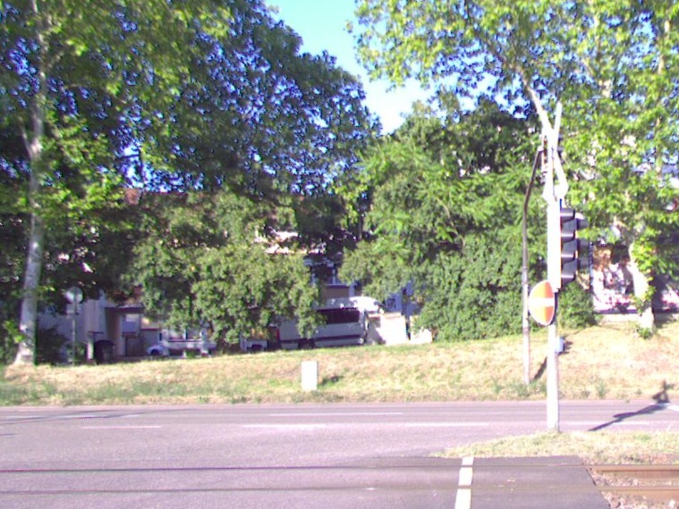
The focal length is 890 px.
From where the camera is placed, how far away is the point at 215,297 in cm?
3413

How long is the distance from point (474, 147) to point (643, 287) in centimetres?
976

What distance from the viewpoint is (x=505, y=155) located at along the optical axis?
1343 inches

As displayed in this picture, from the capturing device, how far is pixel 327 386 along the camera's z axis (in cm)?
2658

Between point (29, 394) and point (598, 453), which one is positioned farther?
point (29, 394)

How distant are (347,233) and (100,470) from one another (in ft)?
130

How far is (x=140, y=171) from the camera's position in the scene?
39034mm

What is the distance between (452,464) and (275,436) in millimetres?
5485

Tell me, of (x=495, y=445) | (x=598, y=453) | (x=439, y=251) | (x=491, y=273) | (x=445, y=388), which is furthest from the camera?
(x=439, y=251)

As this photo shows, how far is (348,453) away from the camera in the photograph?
11726 mm

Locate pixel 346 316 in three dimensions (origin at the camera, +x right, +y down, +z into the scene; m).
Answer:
(0.44, 2.99, 44.95)

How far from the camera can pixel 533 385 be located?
24.1 metres

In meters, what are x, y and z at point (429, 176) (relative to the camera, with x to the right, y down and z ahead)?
(3.37, -2.77, 32.96)

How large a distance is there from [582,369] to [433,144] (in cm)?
1379

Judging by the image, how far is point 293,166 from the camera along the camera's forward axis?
42.2 m

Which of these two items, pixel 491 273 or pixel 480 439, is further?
pixel 491 273

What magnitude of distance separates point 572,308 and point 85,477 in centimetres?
2614

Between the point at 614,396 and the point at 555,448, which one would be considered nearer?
the point at 555,448

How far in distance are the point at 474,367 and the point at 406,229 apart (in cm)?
907

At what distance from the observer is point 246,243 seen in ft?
120

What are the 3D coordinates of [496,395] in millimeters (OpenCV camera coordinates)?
(4342, 3807, 24284)

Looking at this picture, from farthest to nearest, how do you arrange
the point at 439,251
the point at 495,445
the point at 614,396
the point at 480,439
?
the point at 439,251
the point at 614,396
the point at 480,439
the point at 495,445

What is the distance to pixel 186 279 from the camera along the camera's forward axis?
110 ft
